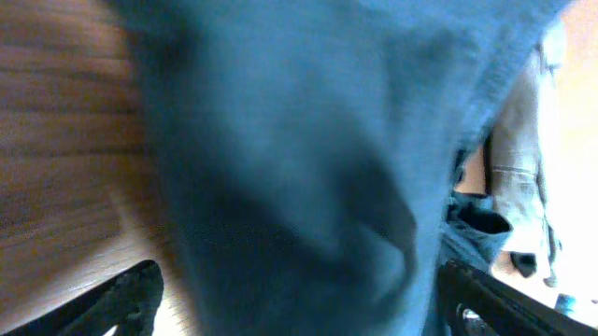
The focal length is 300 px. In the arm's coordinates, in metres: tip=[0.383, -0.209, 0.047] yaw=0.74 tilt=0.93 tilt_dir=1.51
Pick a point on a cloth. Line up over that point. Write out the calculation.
Cloth: at (320, 98)
Going straight down, the gripper lands at: (218, 256)
Gap right in the image ≈ 0.040 m
Gap up in the image ≈ 0.076 m
Image right, in the arm's axes = (cos(yaw), sin(yaw)) = (cos(0.74), sin(0.74)) = (0.738, 0.674)
Image up, in the arm's axes = (-sin(yaw), cos(yaw)) = (-0.674, 0.738)
Move = gap right * image right + gap up * image up = 0.040 * (0.738, 0.674) + 0.076 * (-0.674, 0.738) = (-0.022, 0.083) m
Target = tip + move = (0.383, -0.209) + (-0.022, 0.083) = (0.361, -0.126) m
Length of the move = sqrt((-0.022)^2 + 0.083^2) = 0.086 m
Already lined up (within 0.02 m)? 0.086 >= 0.02, so no
